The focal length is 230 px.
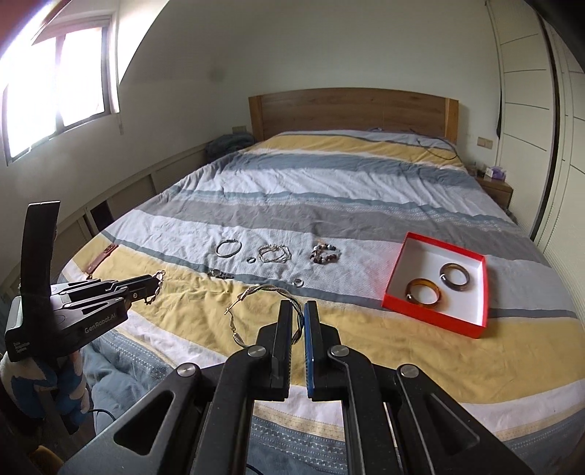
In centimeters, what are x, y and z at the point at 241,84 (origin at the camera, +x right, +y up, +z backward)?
(-53.8, 158.1, -170.0)

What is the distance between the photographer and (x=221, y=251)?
21.93 inches

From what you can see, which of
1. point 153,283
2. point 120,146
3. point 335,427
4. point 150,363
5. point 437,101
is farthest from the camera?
point 437,101

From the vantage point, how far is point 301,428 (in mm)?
221

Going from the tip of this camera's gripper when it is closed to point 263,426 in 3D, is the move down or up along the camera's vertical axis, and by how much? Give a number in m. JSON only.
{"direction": "down", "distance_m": 0.196}

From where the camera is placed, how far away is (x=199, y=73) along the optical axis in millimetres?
1517

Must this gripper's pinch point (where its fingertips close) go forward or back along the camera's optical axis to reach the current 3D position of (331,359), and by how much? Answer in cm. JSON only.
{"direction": "back", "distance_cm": 5.7}

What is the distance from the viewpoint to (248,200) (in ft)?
2.66

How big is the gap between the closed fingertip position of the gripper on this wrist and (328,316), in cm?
26.4

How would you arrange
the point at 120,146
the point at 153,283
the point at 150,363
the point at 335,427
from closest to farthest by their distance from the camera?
the point at 153,283 < the point at 335,427 < the point at 150,363 < the point at 120,146

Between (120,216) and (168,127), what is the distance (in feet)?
2.71

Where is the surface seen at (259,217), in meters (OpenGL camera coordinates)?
(-0.116, 0.095, -0.677)

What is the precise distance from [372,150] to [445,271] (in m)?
1.15

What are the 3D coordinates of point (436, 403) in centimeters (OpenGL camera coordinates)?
(4.1, -4.6, -4.6)

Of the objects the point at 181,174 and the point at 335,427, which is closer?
the point at 335,427

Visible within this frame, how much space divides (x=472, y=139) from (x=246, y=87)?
212.9 cm

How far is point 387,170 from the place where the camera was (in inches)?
40.31

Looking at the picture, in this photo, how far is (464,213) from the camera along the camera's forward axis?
2.058 feet

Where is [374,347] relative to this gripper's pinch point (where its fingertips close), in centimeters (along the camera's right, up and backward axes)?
(11.7, -11.6, -18.4)

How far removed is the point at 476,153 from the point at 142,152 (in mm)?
2786

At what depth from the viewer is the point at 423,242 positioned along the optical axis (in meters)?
0.47

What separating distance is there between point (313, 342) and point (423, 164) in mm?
1404

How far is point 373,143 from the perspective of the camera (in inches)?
53.37

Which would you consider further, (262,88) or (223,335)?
(262,88)

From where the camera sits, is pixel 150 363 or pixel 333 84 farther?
pixel 333 84

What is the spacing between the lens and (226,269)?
0.50 m

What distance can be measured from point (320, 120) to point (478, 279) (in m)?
1.77
